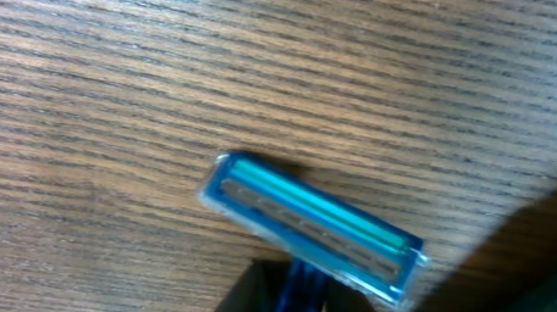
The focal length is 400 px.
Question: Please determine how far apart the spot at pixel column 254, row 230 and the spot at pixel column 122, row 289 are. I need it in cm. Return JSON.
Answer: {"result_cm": 4.5}

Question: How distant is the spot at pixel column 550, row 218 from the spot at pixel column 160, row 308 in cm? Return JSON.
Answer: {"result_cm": 9.9}

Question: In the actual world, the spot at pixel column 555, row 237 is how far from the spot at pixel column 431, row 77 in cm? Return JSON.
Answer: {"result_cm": 5.1}

